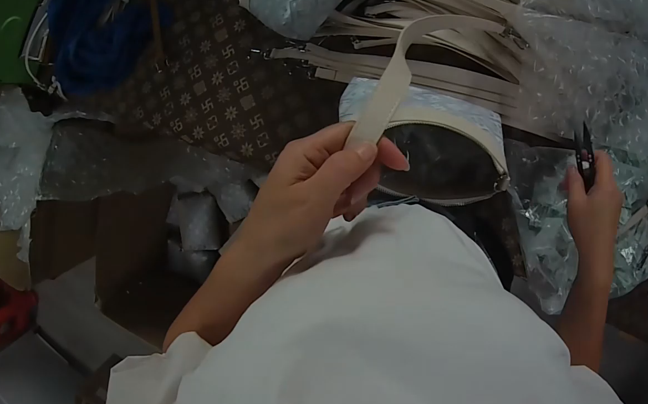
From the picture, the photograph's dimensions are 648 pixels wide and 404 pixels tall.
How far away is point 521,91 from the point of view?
0.419 metres

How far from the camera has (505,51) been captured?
41.5cm

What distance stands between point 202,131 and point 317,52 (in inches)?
8.57

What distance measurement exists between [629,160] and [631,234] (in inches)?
5.10

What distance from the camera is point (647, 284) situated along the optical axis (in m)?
0.443

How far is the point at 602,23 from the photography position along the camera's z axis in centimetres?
32.0

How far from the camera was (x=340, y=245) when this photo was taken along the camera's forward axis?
0.893 feet

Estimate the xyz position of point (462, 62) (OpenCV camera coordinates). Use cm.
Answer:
(19.2, -21.0, 43.8)

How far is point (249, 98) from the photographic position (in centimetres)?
51.2

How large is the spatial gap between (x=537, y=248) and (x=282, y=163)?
0.447m

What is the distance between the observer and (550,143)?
438mm

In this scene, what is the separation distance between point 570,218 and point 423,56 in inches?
12.18

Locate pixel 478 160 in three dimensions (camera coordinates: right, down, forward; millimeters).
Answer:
(175, -52, 363)

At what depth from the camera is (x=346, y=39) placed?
0.467 m

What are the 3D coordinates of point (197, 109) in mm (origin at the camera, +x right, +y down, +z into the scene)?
(-212, -157, 524)

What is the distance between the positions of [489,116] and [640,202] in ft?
1.003

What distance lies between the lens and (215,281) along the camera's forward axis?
26.0 centimetres

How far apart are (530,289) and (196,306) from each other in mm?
488
